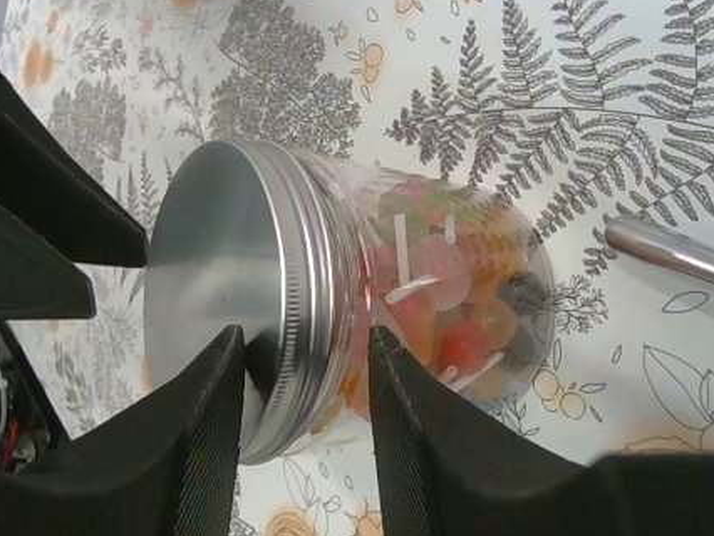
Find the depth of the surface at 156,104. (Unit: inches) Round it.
16 in
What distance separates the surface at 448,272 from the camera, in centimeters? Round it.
18 cm
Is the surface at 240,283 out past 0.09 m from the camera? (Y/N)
Y
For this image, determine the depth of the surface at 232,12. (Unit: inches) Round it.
14 in
